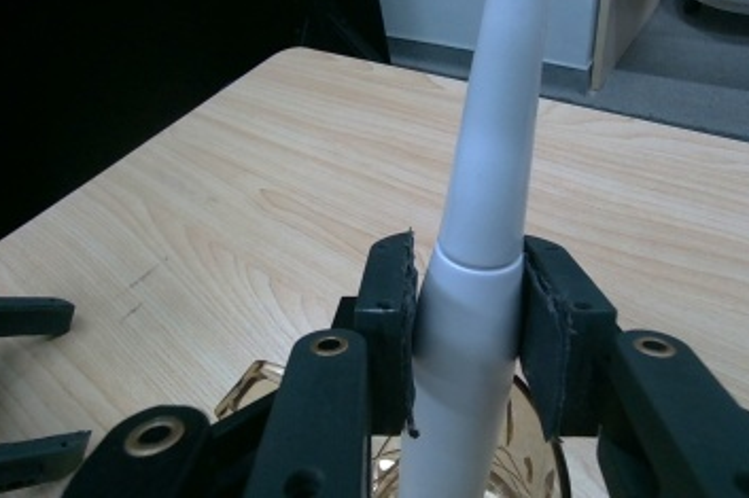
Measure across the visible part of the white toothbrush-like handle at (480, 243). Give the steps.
Actual size ≈ 1.6 cm
Opposite edges: (439, 239), (523, 249)
Size in pixels = sqrt((523 - 439)^2 + (249 - 239)^2) = 85 px
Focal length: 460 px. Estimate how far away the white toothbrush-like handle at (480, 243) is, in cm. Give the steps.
Depth = focal length * actual size / size in pixels = 460 * 1.6 / 85 = 8.7 cm
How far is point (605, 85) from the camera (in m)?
1.359
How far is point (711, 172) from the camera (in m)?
0.286
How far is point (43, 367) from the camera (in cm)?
26.9
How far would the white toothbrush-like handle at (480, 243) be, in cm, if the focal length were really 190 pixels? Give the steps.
Depth = focal length * actual size / size in pixels = 190 * 1.6 / 85 = 3.6 cm
